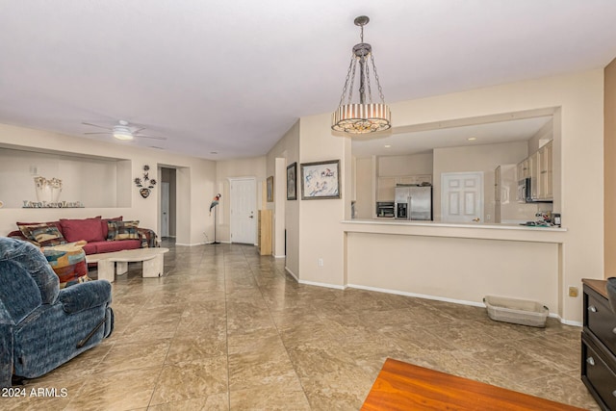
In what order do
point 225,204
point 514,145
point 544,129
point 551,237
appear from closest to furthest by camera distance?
point 551,237 < point 544,129 < point 514,145 < point 225,204

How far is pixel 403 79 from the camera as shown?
3.07 m

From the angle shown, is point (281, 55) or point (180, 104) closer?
point (281, 55)

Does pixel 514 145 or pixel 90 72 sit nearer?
pixel 90 72

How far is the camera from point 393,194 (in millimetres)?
7066

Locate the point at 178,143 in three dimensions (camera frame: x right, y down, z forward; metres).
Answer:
(-2.78, -1.32, 6.28)

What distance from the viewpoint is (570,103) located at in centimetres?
294

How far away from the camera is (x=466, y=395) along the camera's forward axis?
119 cm

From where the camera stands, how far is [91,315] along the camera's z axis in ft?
7.87

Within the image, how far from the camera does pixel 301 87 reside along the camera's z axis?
3.26m

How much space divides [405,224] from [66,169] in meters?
6.92

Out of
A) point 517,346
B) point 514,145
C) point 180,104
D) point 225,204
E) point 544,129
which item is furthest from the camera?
point 225,204

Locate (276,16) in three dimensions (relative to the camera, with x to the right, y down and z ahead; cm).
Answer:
(-21, -129, 201)

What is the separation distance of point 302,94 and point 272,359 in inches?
110

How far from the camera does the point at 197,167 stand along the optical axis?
830 cm

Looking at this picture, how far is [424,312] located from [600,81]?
288 centimetres

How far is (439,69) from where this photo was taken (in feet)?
9.34

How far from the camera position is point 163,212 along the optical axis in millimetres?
9961

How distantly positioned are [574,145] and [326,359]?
10.3 ft

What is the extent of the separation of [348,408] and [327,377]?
32cm

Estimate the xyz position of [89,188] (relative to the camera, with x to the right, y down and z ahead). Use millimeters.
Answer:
(-4953, -392, 6621)

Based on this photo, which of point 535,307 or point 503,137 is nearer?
point 535,307

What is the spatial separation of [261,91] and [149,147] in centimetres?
461
